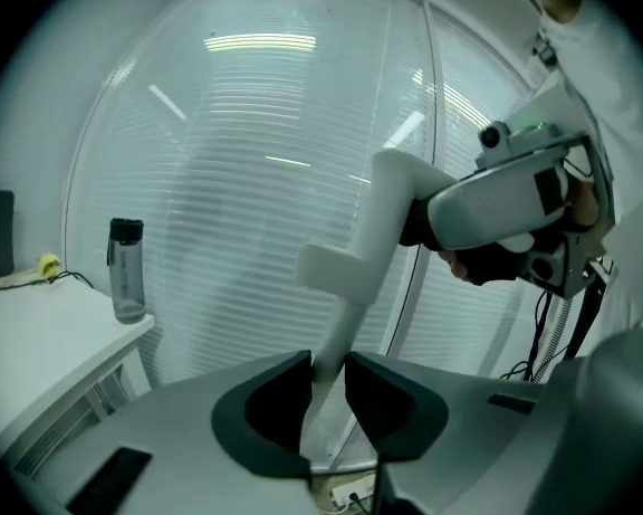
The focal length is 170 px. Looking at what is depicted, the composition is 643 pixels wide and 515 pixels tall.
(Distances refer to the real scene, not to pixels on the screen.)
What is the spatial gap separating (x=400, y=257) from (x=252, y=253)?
1.068 feet

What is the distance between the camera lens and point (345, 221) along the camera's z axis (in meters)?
0.349

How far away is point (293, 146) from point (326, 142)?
2.78 inches

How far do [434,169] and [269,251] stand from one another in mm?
323

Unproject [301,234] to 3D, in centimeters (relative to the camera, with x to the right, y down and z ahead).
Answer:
(-4.0, -4.8, 34.4)

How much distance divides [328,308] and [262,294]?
149 mm

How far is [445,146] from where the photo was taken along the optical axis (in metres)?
0.340

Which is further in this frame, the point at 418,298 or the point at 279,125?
the point at 418,298

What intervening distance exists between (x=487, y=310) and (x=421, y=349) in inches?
11.74

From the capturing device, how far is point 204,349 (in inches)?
13.82

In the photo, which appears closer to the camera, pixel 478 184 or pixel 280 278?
pixel 478 184

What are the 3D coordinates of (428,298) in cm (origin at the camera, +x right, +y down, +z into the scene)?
(27.6, 10.5, 38.0)

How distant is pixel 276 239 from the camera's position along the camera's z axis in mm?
341

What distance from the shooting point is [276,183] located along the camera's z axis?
32.7cm

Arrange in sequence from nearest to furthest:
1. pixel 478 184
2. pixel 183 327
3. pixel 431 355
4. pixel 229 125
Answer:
pixel 478 184 < pixel 229 125 < pixel 183 327 < pixel 431 355

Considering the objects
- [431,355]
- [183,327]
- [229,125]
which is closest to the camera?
[229,125]

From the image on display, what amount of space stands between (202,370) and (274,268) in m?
0.366

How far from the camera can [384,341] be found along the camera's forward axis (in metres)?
0.384

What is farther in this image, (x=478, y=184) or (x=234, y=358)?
(x=234, y=358)

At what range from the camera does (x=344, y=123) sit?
1.054 ft

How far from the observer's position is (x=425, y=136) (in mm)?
338

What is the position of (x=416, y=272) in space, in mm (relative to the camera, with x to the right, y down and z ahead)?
(230, 33, 368)

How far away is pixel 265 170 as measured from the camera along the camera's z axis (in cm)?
32.1
